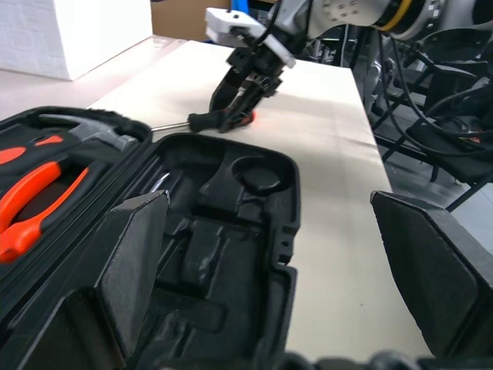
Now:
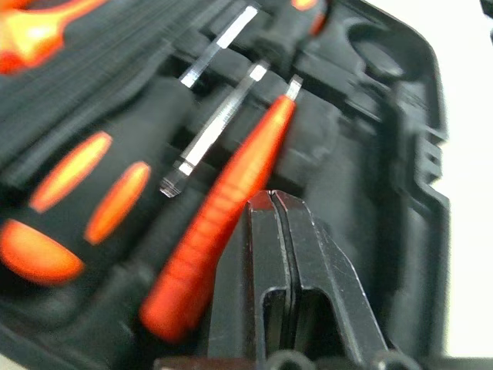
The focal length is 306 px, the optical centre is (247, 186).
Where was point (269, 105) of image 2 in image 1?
[174, 236]
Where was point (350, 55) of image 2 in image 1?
[234, 185]
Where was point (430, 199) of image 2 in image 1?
[282, 272]
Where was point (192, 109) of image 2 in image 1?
hidden
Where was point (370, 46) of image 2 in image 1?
[254, 172]
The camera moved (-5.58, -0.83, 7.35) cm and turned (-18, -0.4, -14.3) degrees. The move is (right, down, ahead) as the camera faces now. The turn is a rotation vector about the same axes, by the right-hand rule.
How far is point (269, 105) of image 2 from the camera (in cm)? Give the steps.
In image 1: (174, 236)
Lens distortion: small
Without the rotation = (174, 236) rotated by (18, 0.4, 14.3) degrees = (178, 120)
Disparity in x = 178 - 269 = -91 px
Pixels from centre = 178 - 247 = -69 px
Depth = (focal length × move right - pixels from centre × move ahead) / disparity = (306 × (-5.58) - (-69) × 7.35) / (-91) = (-1707.48 - (-507.15)) / (-91) = -1200.33 / (-91) = 13.2 cm
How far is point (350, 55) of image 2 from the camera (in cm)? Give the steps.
In image 1: (234, 185)
Lens distortion: small
Without the rotation = (234, 185) rotated by (18, 0.4, 14.3) degrees = (249, 83)
Disparity in x = 249 - 350 = -101 px
Pixels from centre = 249 - 247 = 2 px
Depth = (focal length × move right - pixels from centre × move ahead) / disparity = (306 × (-5.58) - 2 × 7.35) / (-101) = (-1707.48 - 14.7) / (-101) = -1722.18 / (-101) = 17.1 cm
